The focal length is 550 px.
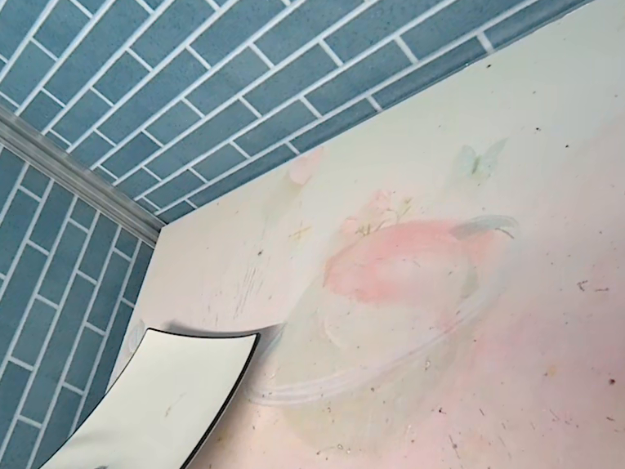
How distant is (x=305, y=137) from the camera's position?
0.714 meters

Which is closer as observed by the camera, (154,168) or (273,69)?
(273,69)

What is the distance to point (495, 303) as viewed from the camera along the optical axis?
405 millimetres

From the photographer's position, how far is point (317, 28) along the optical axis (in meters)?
0.592

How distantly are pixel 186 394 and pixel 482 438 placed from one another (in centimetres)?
30.1

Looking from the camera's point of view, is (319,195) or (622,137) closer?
(622,137)

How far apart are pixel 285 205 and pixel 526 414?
37.2 centimetres

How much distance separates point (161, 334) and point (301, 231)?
0.201m

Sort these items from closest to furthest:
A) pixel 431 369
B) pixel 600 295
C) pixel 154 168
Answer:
1. pixel 600 295
2. pixel 431 369
3. pixel 154 168

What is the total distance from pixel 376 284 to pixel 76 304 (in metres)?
0.510

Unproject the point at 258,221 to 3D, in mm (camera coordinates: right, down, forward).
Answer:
(-68, -12, 681)

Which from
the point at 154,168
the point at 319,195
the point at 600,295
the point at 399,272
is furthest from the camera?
the point at 154,168

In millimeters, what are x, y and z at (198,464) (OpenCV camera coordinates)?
(-113, 214, 516)

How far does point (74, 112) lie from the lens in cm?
74.7

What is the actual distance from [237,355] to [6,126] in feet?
1.636

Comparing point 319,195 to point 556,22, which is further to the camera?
point 319,195

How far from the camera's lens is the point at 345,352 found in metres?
0.470

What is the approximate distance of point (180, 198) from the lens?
0.857m

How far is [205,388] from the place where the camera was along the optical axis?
53.2 centimetres

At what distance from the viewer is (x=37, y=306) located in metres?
0.743

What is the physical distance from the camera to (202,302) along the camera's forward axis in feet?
2.207

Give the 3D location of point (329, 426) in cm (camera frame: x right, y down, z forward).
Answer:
(1.3, 14.7, 43.9)

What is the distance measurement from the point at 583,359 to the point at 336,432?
0.182 metres
